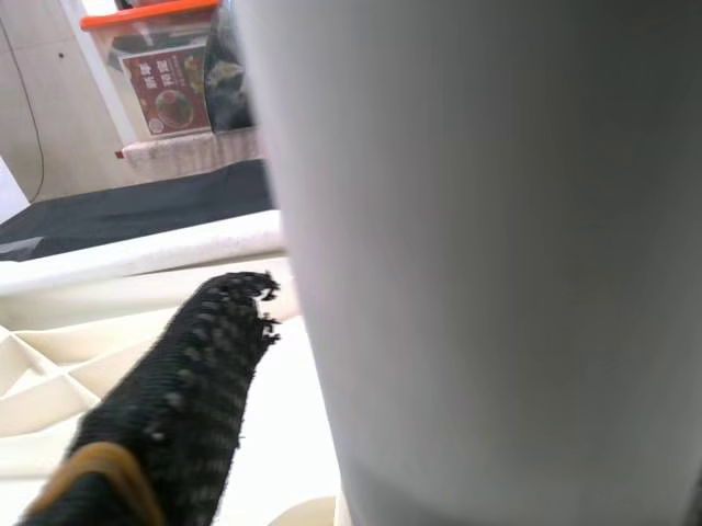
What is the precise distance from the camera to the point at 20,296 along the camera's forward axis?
12.82 inches

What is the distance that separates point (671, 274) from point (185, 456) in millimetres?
64

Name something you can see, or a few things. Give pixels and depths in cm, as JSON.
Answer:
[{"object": "leg", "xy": [494, 252], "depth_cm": 4.1}]

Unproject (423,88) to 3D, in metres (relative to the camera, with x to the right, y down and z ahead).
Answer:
(0.006, -0.014, 0.036)

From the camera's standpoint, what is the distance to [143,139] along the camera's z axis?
96.8 centimetres

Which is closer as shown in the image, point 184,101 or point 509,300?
point 509,300

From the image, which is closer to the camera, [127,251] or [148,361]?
[148,361]

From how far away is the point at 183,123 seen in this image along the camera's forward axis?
93.9cm

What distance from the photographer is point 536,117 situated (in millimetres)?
36

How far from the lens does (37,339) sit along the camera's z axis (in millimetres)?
324

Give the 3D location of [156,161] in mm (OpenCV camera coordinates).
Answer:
(-428, -215, 950)

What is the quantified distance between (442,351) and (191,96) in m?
0.993

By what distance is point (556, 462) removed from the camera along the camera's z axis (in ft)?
0.184

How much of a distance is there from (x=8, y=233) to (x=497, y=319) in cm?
75.2

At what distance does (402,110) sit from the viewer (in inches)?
1.49

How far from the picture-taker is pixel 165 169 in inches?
37.64

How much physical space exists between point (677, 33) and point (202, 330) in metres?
0.070
